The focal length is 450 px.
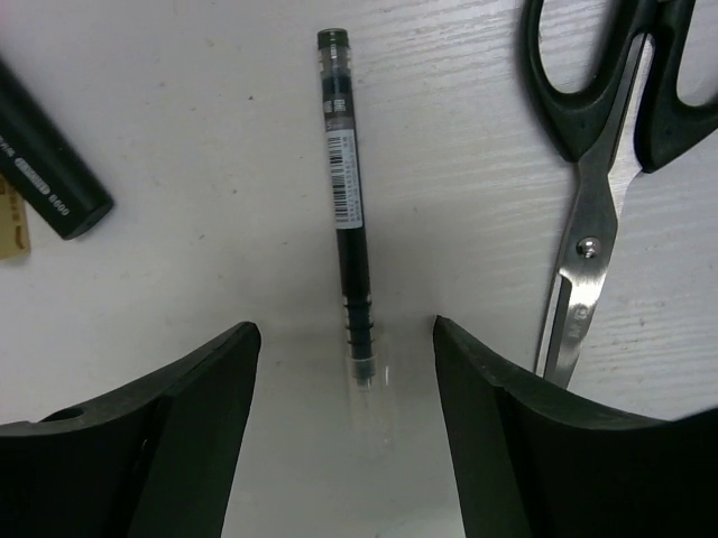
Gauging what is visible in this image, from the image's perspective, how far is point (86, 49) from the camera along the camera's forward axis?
14.5 cm

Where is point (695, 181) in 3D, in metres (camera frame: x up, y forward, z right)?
(0.027, 0.129, 0.098)

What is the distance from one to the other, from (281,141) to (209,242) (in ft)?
0.145

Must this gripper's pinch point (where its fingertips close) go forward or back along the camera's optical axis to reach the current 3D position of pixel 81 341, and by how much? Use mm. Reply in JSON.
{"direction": "forward", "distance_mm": 27}

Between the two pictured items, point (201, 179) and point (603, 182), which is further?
point (201, 179)

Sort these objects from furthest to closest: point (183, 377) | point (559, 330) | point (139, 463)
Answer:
1. point (559, 330)
2. point (183, 377)
3. point (139, 463)

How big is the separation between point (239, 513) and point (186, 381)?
12.6 cm

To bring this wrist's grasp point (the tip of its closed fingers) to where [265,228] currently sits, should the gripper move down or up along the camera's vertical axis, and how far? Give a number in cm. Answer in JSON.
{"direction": "up", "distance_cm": 3.4}

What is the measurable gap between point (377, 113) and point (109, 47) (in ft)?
0.300

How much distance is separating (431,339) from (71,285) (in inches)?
5.47

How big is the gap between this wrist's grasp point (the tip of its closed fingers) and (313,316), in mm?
15

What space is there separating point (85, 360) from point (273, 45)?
142mm

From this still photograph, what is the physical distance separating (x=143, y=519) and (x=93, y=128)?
0.133m

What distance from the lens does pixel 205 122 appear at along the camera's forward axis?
5.74 inches

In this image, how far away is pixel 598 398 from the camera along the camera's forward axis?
0.493 feet

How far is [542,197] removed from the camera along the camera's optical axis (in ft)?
0.447

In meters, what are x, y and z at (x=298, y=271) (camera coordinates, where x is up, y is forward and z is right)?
(0.000, 0.155, -0.022)

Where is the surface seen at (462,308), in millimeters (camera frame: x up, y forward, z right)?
(-12, 149, 34)

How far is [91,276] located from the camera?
0.168 m

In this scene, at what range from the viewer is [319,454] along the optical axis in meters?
0.173

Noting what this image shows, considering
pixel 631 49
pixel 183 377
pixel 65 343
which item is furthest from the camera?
pixel 65 343

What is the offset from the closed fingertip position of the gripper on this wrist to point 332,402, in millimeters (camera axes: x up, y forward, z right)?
(-30, 17, -5)

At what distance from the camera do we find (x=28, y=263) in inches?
6.71

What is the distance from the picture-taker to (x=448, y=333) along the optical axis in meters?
0.129

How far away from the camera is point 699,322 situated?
139 millimetres

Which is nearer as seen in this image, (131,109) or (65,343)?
(131,109)

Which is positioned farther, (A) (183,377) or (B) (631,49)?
(B) (631,49)
